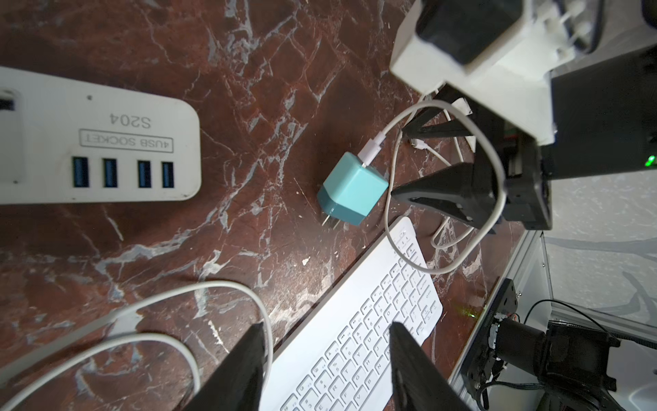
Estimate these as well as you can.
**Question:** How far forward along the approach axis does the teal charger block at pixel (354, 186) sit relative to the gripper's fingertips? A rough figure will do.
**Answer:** Roughly 10 cm ahead of the tips.

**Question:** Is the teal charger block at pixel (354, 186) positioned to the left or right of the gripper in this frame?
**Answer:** Right, I think.

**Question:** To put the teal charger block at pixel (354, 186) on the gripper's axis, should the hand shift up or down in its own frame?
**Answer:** The gripper should go up.

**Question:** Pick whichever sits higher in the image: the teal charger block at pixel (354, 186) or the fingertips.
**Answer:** In the image, the teal charger block at pixel (354, 186) appears higher than the fingertips.

